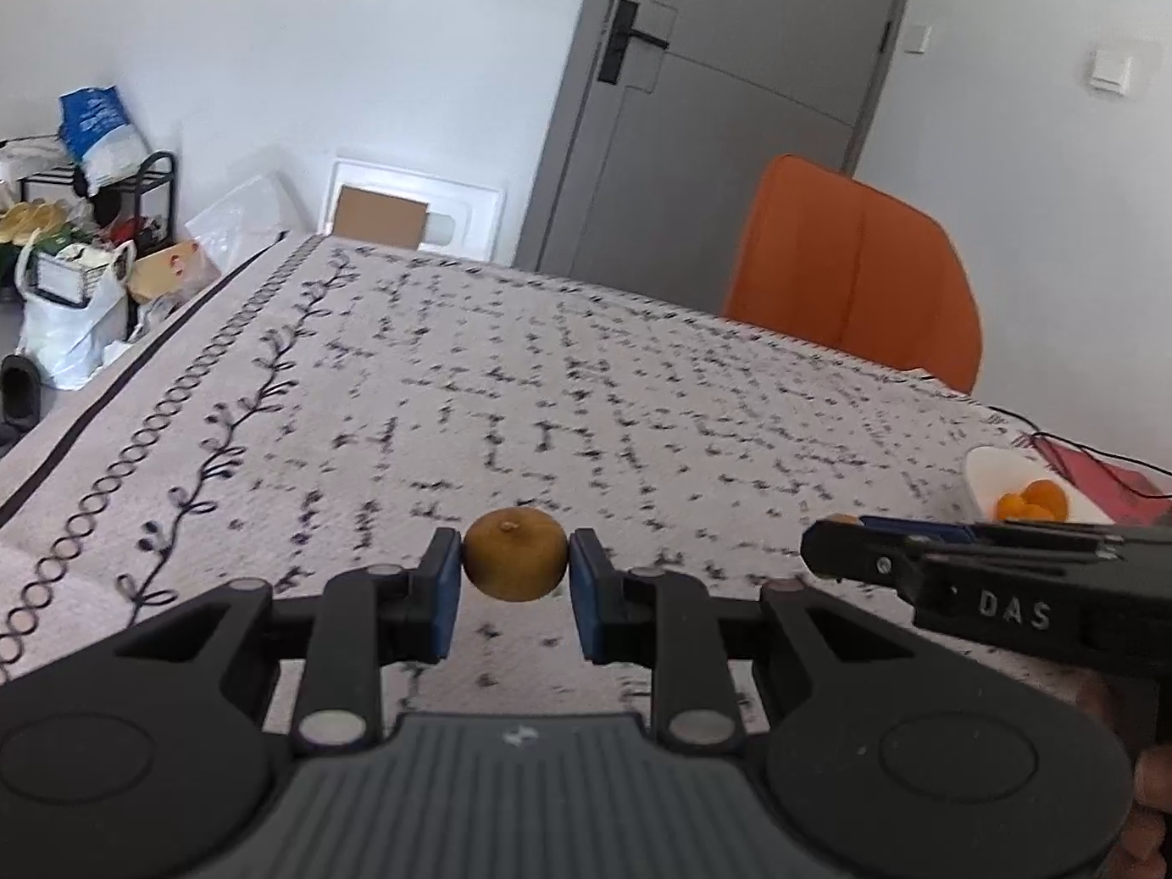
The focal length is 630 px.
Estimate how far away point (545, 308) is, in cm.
42.9
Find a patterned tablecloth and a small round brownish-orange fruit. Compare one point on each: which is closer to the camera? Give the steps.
Patterned tablecloth: at (525, 380), depth ≈ 33.6 cm
Small round brownish-orange fruit: at (514, 559), depth ≈ 13.8 cm
Depths: 13.8 < 33.6
Answer: small round brownish-orange fruit
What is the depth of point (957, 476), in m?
0.369
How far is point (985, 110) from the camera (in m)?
1.048
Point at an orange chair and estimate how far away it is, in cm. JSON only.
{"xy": [856, 269], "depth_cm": 79.6}
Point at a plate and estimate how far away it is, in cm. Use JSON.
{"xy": [983, 473], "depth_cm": 32.1}
